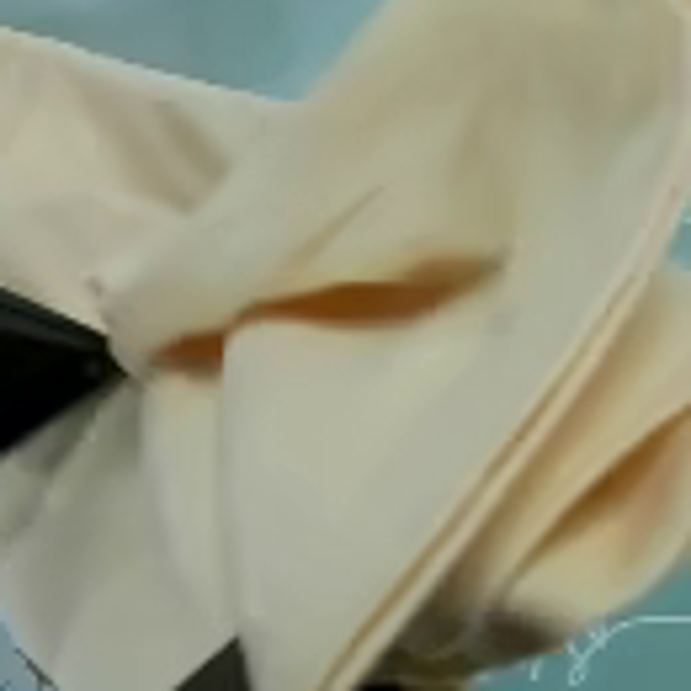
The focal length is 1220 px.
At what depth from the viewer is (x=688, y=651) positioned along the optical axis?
0.358 metres

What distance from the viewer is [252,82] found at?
0.396 metres

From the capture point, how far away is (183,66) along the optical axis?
0.404 m

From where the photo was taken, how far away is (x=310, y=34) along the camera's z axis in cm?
38.9

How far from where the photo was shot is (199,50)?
40.3 centimetres

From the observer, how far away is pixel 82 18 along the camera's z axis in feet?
1.370
